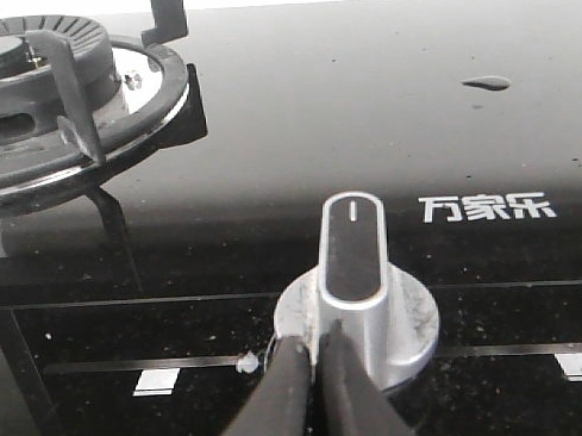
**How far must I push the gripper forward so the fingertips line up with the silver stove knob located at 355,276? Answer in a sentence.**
Measured along the approach axis, the fingertips are short of the silver stove knob located at 355,276 by 0.7 inches.

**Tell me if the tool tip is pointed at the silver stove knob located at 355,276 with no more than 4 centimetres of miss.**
Yes

